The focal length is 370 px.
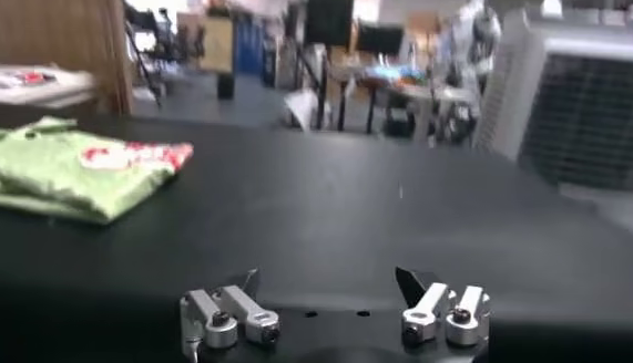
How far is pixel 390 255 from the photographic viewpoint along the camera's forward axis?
1.298 feet

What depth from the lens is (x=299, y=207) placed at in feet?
1.56

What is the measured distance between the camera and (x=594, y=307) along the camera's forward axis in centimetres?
34.5

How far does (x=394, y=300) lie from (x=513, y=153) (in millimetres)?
1162

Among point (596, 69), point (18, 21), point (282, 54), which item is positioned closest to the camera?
point (596, 69)

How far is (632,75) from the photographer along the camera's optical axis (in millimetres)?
1129

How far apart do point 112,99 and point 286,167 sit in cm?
103.1

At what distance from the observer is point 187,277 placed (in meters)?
0.32

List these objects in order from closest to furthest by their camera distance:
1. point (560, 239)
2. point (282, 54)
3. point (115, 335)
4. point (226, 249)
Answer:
point (115, 335)
point (226, 249)
point (560, 239)
point (282, 54)

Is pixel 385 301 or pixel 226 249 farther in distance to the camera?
pixel 226 249

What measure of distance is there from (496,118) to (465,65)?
1582mm

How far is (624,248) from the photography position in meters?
0.47

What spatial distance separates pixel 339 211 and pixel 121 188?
26.0 centimetres

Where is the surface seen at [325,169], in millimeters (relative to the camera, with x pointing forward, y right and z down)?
(616, 15, -19)

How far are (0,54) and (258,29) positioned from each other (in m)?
6.54

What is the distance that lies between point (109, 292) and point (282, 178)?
307 millimetres

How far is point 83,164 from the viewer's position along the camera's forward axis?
1.425ft

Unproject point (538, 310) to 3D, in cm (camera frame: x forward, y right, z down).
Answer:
(33.0, 20.2, 11.8)

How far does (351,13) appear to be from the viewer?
2.25m

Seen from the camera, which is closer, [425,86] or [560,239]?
[560,239]

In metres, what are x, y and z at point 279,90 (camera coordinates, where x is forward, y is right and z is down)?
(6.501, -0.651, -1.614)

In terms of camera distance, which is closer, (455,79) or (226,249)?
(226,249)

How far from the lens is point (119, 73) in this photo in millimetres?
1248
